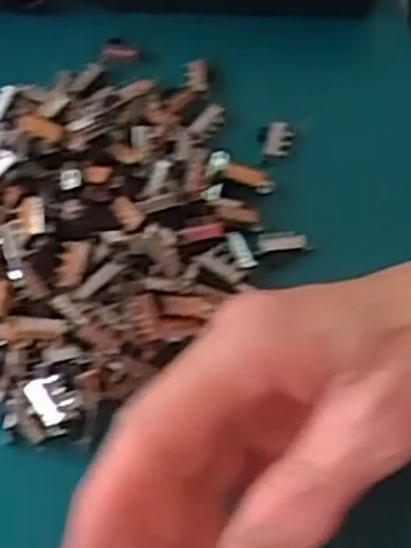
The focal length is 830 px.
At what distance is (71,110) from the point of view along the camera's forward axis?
1.098 ft

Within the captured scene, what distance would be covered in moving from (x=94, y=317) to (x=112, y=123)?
86 mm

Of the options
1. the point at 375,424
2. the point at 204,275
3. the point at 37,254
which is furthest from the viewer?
the point at 204,275

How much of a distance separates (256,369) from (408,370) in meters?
0.041

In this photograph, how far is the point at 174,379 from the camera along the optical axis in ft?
0.776

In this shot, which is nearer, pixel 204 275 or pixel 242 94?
pixel 204 275

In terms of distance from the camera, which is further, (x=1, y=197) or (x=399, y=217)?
(x=399, y=217)

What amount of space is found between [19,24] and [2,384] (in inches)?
6.55

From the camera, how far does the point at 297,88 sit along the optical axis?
35.4 cm

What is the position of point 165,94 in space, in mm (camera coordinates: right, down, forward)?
(-17, -76, 345)

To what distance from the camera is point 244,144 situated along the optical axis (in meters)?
0.342

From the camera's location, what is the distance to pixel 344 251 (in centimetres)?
32.8

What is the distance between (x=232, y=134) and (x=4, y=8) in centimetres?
12.1

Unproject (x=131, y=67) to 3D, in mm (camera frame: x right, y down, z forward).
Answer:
(-32, -89, 352)

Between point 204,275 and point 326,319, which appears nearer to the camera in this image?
point 326,319

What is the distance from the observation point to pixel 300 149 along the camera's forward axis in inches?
13.59

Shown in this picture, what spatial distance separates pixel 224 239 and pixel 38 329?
7.9cm

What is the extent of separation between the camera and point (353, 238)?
1.083 feet

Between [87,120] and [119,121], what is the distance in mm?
13

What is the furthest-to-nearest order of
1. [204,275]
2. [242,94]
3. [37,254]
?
[242,94]
[204,275]
[37,254]

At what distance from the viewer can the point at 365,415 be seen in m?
0.231

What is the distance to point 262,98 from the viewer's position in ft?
1.153

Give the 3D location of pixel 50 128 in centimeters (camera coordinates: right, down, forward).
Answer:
(-6.0, -5.6, 31.2)
